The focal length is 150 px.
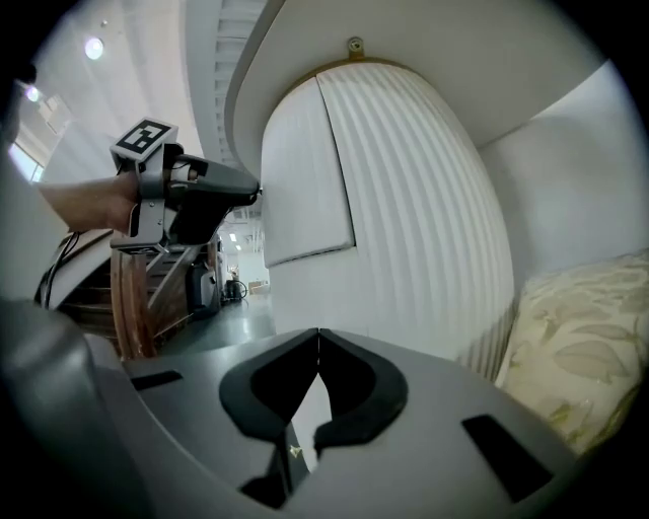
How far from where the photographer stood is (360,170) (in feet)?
0.341

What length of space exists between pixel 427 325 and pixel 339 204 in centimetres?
10.5

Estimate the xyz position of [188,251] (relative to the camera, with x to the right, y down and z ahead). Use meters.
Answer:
(-1.648, -0.037, 1.524)

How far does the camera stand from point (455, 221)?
0.087 m

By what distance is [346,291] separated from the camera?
0.108 meters

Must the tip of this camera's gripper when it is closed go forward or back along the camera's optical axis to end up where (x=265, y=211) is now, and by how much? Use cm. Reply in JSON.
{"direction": "forward", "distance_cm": 8.4}

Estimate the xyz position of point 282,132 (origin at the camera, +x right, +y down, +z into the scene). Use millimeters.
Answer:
(-50, -153, 158)

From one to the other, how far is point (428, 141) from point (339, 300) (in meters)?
0.150

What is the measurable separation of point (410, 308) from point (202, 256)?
286.6cm

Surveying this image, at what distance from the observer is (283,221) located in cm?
15.5

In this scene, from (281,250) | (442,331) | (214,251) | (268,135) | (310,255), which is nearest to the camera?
(442,331)

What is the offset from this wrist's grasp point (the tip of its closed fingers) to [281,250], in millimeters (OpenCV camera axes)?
(-37, -57, 53)

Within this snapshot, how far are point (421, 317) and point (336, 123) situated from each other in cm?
17.1

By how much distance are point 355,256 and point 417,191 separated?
64 mm

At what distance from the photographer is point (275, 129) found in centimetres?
17.2

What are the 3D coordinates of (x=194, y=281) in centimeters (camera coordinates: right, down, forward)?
(-159.0, 32.7, 155.9)

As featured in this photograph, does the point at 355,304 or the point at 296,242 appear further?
the point at 296,242

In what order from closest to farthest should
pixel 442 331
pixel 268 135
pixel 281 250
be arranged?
pixel 442 331 → pixel 281 250 → pixel 268 135

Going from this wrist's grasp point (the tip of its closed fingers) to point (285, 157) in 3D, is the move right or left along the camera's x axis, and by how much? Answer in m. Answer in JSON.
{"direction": "left", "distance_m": 0.035}

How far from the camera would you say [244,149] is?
27.0cm

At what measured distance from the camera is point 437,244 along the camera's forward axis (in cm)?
8.7

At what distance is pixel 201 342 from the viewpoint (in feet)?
3.108

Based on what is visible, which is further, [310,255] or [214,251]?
[214,251]

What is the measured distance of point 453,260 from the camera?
8.4 cm

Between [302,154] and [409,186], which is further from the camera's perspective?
[302,154]

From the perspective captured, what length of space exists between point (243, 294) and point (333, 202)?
4207mm

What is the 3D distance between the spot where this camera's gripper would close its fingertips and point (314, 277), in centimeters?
4.0
